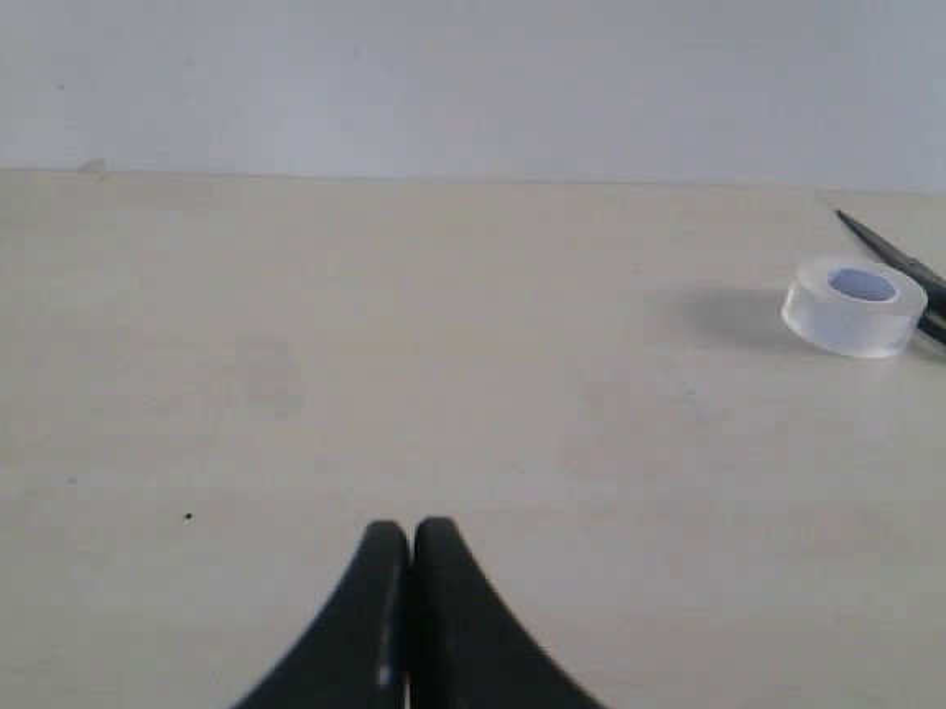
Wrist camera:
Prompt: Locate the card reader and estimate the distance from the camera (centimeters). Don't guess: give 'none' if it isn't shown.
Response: none

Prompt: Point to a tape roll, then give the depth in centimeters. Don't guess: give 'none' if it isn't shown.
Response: [854, 303], 47.2 cm

